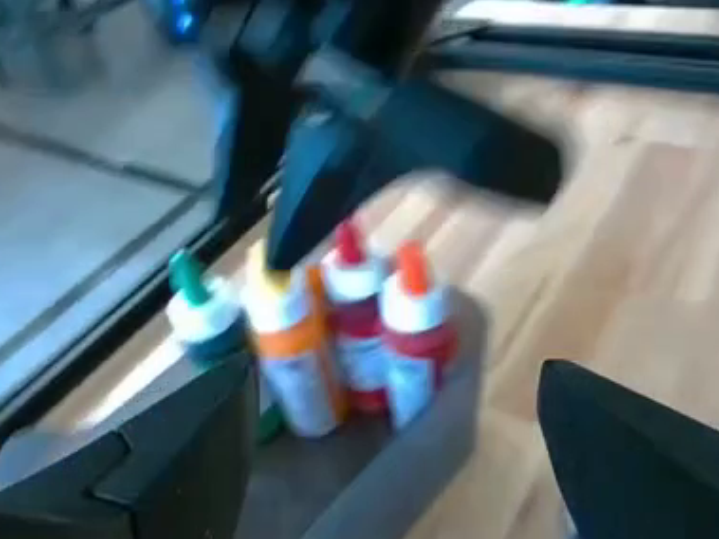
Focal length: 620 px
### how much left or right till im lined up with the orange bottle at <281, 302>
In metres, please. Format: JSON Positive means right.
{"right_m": -0.042}

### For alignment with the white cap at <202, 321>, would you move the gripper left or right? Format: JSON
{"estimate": "left"}

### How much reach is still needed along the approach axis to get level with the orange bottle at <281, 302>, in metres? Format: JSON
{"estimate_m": 0.150}

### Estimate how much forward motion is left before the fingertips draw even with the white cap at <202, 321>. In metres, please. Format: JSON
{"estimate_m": 0.157}

